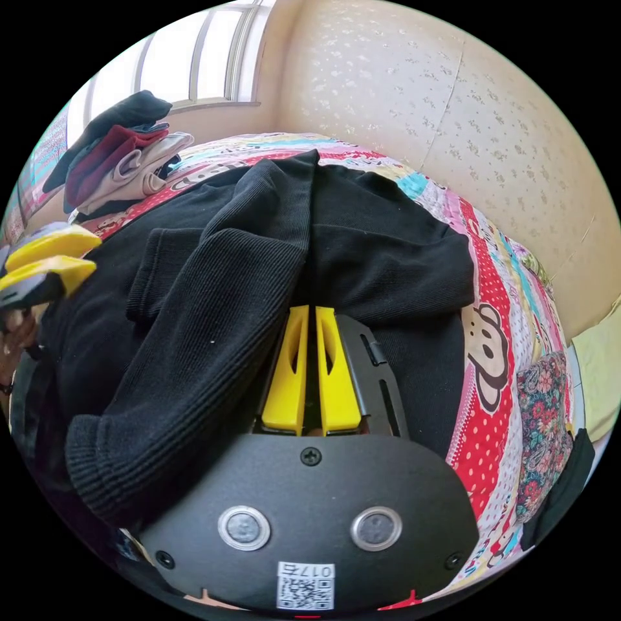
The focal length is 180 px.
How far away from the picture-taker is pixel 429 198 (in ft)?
1.950

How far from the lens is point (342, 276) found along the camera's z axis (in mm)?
198

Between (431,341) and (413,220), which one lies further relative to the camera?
(413,220)

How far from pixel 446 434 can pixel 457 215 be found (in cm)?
97.6

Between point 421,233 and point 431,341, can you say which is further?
point 421,233

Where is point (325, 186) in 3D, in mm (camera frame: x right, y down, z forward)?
(31, -290, 342)

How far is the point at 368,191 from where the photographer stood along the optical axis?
0.367m

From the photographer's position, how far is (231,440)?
1.85 inches

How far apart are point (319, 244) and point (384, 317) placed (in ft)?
0.371

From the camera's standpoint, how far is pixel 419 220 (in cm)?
34.6

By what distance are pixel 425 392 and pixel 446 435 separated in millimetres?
48

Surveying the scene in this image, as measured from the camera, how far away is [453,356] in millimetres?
168

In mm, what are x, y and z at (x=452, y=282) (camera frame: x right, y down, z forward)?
(195, -48, 202)

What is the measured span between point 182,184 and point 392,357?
22.55 inches

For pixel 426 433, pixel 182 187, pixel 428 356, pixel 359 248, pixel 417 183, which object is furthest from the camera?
pixel 417 183

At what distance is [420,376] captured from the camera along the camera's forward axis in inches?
6.18

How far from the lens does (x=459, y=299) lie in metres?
0.196

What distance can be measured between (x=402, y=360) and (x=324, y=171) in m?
0.481

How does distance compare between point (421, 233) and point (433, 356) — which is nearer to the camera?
point (433, 356)

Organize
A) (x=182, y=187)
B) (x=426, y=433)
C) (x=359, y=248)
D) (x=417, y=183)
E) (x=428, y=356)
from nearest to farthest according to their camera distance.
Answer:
1. (x=426, y=433)
2. (x=428, y=356)
3. (x=359, y=248)
4. (x=182, y=187)
5. (x=417, y=183)

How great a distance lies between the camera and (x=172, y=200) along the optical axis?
0.231 m

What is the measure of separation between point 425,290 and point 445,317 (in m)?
0.045

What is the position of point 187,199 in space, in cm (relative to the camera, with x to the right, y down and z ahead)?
(-21.9, -20.8, 23.6)
